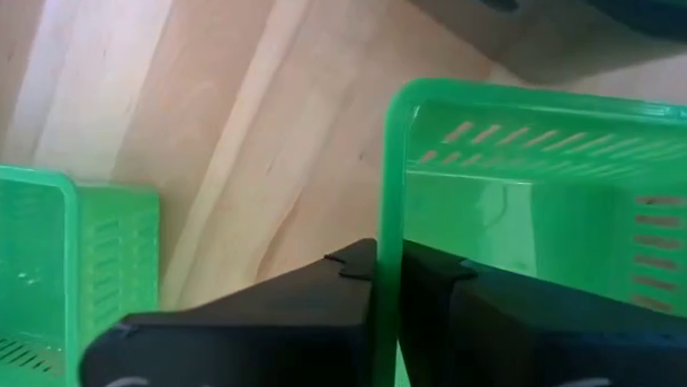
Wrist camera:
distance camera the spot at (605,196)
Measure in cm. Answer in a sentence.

In this image, the depth of the spot at (605,196) is roughly 14.1 cm.

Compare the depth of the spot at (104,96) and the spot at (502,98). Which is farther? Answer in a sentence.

Checking the spot at (104,96) against the spot at (502,98), the farther from the camera turns out to be the spot at (104,96).

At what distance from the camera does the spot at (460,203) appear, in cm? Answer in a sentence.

The spot at (460,203) lies at roughly 15.1 cm from the camera.

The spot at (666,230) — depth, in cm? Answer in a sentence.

In this image, the depth of the spot at (666,230) is roughly 12.9 cm.

